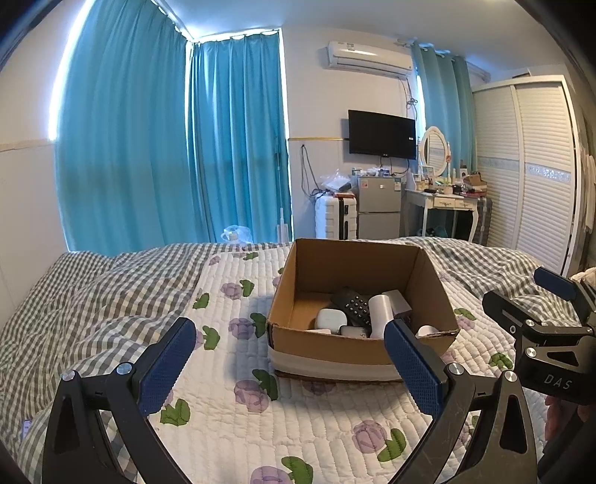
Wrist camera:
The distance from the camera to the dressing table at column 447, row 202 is 168 cm.
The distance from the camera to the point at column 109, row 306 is 29 cm.
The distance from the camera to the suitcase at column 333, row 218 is 179 cm.
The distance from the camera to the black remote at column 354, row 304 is 35 cm.
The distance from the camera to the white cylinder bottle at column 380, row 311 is 29 cm.
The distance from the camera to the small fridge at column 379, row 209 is 181 cm.
